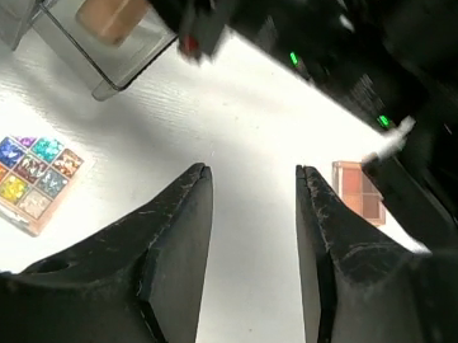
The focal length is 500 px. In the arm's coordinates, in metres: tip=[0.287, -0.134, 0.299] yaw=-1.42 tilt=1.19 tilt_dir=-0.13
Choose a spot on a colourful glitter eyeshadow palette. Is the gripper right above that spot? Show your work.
Colourful glitter eyeshadow palette: pixel (24, 178)
Where the gripper would land: (50, 207)
Gap right in the picture ≈ -0.020 m
Gap up in the picture ≈ 0.020 m
Picture right, in the arm's axes = (cos(yaw), sin(yaw)) = (cos(-1.42), sin(-1.42)) = (0.150, -0.989)
Picture up, in the arm's axes = (-sin(yaw), cos(yaw)) = (0.989, 0.150)
Move = gap right * picture right + gap up * picture up = -0.020 * (0.150, -0.989) + 0.020 * (0.989, 0.150) = (0.017, 0.023) m
Target = tip + move = (0.287, -0.134) + (0.017, 0.023) = (0.304, -0.111) m
Length of the move = sqrt(0.017^2 + 0.023^2) = 0.029 m
Lined up (within 0.02 m)? 0.029 >= 0.02, so no
